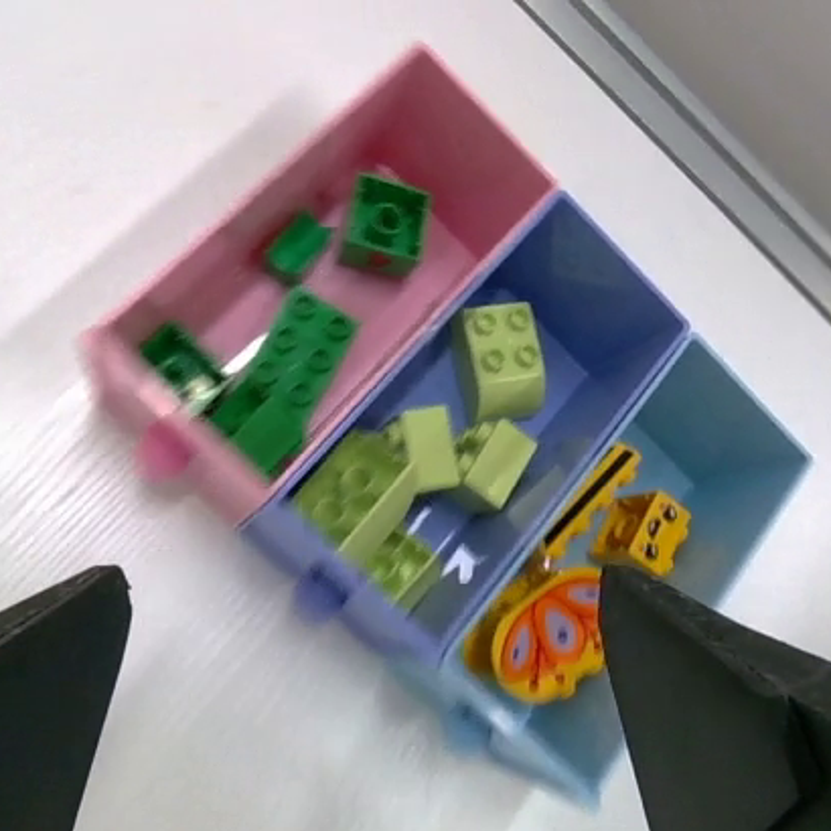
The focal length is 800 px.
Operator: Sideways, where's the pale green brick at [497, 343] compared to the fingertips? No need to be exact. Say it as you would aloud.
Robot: five centimetres to the right
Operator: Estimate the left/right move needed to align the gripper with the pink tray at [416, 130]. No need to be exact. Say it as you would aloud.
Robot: two centimetres to the right
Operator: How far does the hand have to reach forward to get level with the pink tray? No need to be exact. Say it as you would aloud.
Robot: twenty-four centimetres
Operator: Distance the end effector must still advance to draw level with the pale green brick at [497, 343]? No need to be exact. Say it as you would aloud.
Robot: eighteen centimetres
